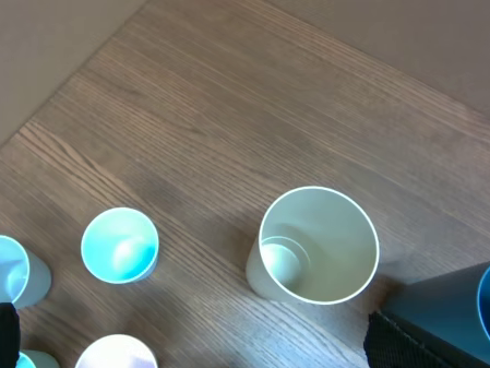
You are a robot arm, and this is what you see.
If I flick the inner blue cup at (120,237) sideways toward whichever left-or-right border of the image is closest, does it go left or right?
Left.
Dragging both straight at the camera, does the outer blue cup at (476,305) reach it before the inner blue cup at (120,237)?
Yes.
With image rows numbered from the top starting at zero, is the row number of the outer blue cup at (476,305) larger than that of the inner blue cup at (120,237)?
Yes.
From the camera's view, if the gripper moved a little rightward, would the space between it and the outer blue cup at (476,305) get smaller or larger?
Smaller.
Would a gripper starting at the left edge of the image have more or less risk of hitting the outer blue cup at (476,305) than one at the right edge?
Less.
